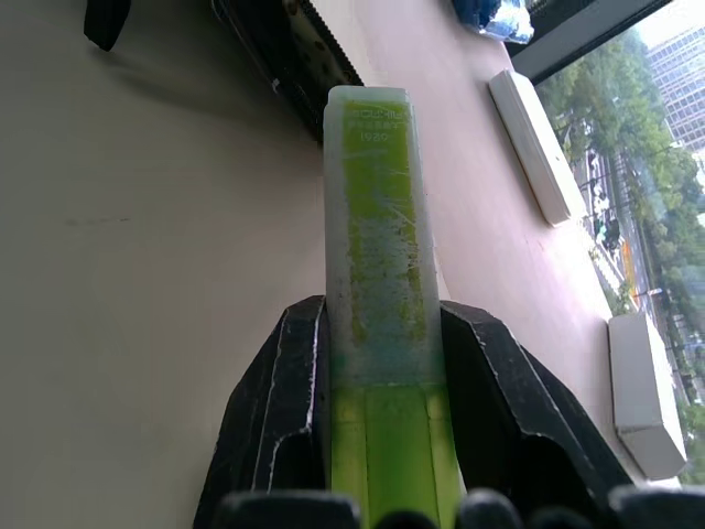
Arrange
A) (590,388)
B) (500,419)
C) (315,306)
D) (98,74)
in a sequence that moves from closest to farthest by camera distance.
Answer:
(500,419), (315,306), (98,74), (590,388)

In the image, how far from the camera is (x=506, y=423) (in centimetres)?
6.0

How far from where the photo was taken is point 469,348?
7.4cm

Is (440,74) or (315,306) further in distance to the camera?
(440,74)

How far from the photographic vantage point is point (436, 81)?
417 mm

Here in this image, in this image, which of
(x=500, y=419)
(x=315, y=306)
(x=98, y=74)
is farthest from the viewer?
(x=98, y=74)

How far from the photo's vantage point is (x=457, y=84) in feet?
1.493

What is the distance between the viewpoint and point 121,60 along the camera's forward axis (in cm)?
16.2

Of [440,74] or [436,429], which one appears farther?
[440,74]

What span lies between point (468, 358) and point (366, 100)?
0.069m

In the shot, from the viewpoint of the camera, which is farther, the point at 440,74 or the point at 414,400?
the point at 440,74

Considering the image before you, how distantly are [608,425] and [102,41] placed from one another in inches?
18.43

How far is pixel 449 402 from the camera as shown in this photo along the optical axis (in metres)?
0.080

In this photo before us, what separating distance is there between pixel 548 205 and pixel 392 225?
439 millimetres

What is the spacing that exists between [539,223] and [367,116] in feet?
1.416

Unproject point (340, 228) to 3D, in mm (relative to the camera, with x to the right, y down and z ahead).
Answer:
(-1, -8, 94)

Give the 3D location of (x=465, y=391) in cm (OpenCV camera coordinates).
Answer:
(2.0, 2.2, 7.4)

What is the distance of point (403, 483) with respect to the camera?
7.3 cm

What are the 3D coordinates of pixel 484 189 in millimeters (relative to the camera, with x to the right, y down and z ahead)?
(126, -69, 400)

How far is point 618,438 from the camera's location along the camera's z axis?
1.295ft

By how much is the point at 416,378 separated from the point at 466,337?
0.040ft

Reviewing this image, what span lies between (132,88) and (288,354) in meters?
0.139

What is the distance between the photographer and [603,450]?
59 mm
